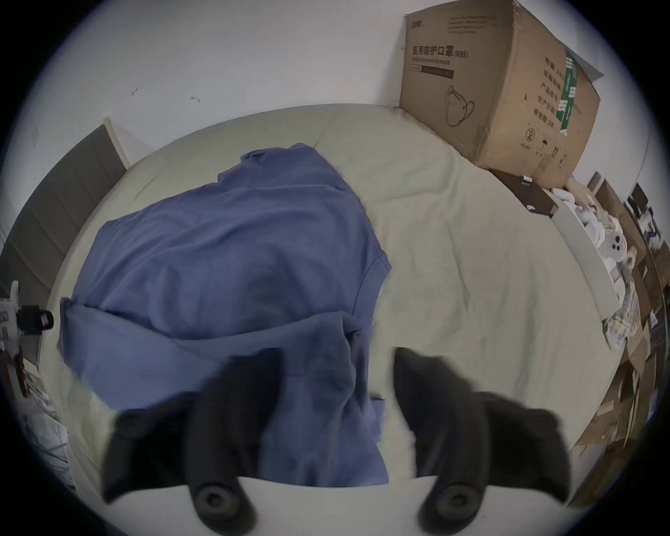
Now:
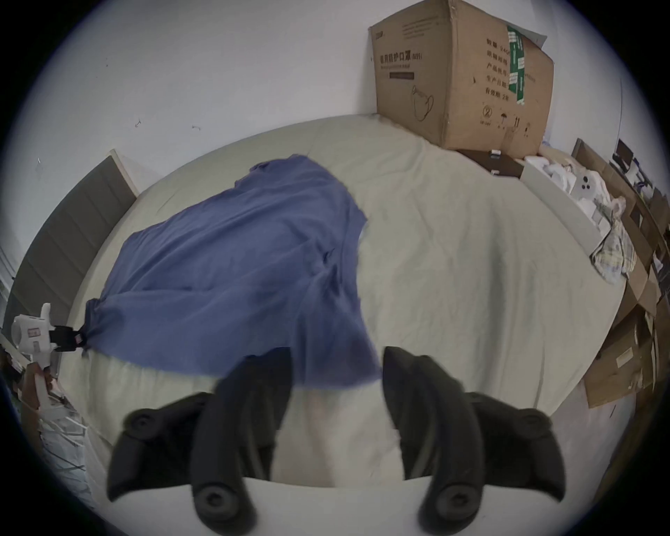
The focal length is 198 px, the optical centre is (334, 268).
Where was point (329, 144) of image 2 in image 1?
[343, 137]
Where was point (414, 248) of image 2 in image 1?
[447, 322]
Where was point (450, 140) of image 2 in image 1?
[485, 157]
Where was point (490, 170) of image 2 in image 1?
[526, 205]
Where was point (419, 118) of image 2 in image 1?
[451, 123]
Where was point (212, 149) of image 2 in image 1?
[210, 125]
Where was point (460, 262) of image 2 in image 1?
[494, 344]
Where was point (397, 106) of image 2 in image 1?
[424, 104]
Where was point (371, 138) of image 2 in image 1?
[394, 137]
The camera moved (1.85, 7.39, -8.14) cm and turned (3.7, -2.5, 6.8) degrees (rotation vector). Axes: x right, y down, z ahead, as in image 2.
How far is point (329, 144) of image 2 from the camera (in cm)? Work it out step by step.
In image 1: (343, 137)
Lens distortion: too large to triangulate
Depth ≈ 50.0 cm
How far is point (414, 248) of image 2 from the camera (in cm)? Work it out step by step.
In image 1: (447, 322)
Lens distortion: too large to triangulate
Depth ≈ 23.8 cm
